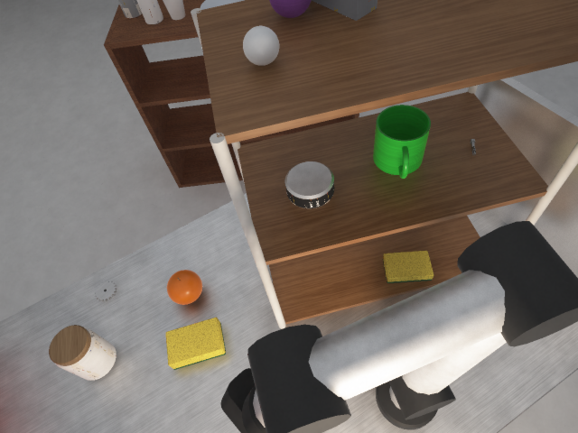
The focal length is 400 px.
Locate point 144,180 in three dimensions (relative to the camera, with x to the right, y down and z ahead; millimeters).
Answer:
(-739, -182, 2030)

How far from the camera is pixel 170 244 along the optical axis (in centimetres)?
102.7

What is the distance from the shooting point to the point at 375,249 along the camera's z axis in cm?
94.0

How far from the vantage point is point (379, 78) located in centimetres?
44.3

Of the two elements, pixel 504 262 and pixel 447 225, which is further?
pixel 447 225

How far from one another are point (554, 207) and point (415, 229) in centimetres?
28.2

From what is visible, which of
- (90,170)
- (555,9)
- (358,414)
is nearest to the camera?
(555,9)

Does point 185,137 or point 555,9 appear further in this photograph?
point 185,137

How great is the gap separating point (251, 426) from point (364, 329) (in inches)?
7.54

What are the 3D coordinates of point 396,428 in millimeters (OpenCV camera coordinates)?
(197, 392, 734)

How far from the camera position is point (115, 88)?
2520 mm

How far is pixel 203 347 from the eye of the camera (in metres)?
0.825

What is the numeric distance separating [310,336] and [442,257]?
1.942 ft

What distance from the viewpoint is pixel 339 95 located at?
1.424 feet

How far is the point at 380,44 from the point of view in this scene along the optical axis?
0.479 m

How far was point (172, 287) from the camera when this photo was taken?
876mm

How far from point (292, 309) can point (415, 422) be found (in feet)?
1.048

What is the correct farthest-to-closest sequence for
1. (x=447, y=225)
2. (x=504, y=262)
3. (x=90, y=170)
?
(x=90, y=170) → (x=447, y=225) → (x=504, y=262)

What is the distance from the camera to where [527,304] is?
353 mm

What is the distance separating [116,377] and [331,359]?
640 mm

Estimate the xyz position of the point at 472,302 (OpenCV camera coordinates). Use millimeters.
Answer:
(173, 81, 375)

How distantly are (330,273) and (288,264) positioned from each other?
10.2 centimetres
